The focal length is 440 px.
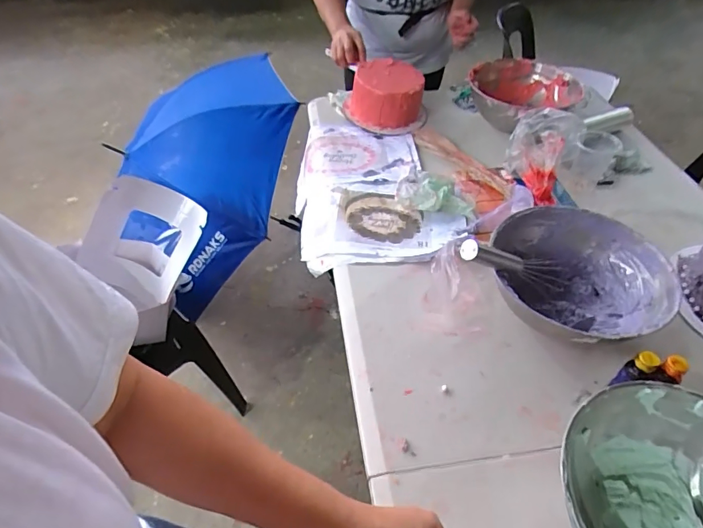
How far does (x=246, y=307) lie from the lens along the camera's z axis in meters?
1.586

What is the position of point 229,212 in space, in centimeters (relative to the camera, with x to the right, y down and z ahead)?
(-31.3, -13.2, 113.8)

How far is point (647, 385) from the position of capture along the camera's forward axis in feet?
1.611

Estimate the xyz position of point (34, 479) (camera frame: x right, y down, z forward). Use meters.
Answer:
(-0.127, 0.086, 0.178)

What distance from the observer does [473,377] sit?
606 mm

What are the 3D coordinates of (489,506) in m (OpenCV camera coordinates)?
(0.155, 0.272, 0.498)

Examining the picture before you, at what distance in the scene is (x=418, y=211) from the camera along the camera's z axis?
0.813 meters

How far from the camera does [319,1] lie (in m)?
1.271

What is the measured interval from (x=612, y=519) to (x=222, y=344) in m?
1.272

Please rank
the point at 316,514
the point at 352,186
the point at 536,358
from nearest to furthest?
the point at 316,514 < the point at 536,358 < the point at 352,186

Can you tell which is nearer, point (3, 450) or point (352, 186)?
point (3, 450)

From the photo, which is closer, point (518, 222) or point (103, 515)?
point (103, 515)

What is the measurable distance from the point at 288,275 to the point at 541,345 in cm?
122.6

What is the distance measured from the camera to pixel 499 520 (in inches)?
19.31

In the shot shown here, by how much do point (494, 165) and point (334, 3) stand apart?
2.357 ft

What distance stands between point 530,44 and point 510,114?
677mm

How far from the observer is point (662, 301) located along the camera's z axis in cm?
58.3

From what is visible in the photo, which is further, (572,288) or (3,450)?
(572,288)

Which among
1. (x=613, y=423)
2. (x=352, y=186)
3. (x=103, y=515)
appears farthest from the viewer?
(x=352, y=186)

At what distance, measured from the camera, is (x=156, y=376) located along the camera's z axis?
0.336 m

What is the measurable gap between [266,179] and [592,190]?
2.573ft

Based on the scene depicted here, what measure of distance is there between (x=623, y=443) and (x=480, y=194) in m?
0.509

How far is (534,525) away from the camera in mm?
487
